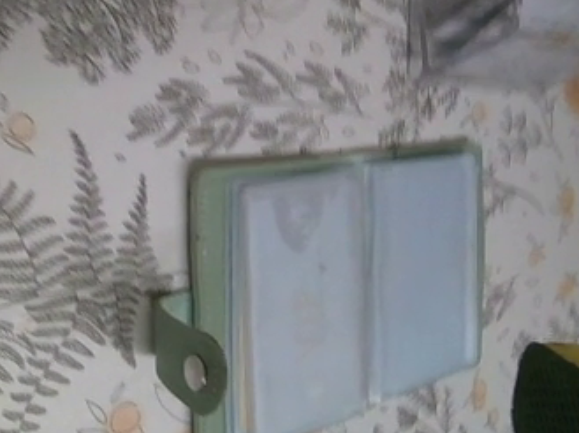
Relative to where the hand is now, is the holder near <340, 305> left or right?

right

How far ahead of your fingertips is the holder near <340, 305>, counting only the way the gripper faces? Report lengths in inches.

about 5.5in

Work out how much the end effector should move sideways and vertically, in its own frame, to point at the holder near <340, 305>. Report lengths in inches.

2.1in right, 4.2in down

